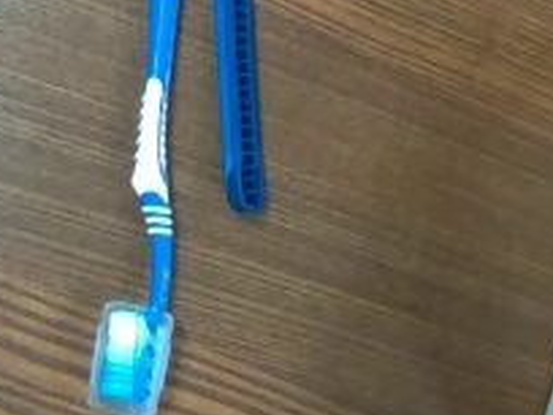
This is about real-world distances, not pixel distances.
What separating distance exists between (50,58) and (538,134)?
0.177 metres

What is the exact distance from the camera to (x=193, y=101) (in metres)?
0.301

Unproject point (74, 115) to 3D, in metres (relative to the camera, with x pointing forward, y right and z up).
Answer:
(0.293, -0.066, 0.030)

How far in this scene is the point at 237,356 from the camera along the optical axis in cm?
30.4

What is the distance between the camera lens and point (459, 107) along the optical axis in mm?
321

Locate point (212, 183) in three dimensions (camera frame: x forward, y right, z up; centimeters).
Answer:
(30.2, -2.1, 0.8)

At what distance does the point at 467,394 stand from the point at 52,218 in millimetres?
160

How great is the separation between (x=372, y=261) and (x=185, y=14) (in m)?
0.108

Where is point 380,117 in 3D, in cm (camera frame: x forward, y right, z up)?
(31.5, 3.8, 3.2)

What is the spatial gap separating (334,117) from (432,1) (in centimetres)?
5.7

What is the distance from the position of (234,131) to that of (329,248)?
0.054 m

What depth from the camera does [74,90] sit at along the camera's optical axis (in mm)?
293

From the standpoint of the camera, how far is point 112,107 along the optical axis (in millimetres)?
295

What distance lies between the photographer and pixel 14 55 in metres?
0.289

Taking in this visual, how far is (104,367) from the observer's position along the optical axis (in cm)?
28.3

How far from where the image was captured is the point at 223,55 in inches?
11.61

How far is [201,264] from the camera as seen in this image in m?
0.301

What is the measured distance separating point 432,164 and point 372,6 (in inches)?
2.38
